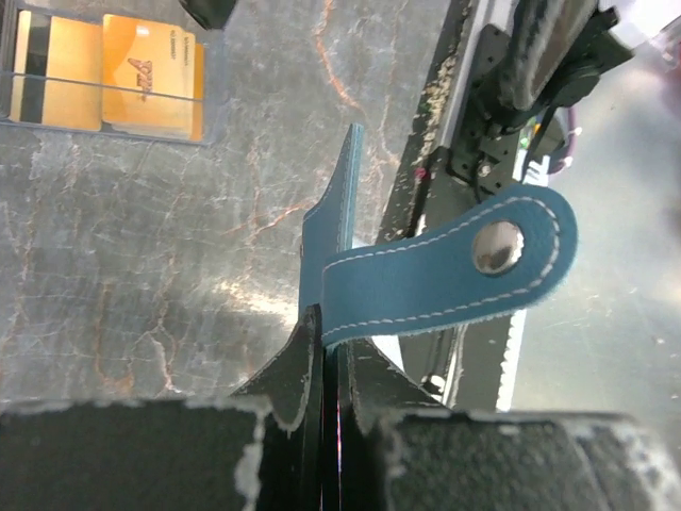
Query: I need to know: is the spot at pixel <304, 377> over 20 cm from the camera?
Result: No
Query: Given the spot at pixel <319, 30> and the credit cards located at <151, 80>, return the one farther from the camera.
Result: The spot at pixel <319, 30>
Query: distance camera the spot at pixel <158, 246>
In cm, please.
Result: 32.5 cm
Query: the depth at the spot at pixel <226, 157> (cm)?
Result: 36.1 cm
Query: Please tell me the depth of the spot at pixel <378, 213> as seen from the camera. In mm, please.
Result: 399 mm
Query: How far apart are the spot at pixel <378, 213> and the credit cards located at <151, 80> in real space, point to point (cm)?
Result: 20.4 cm
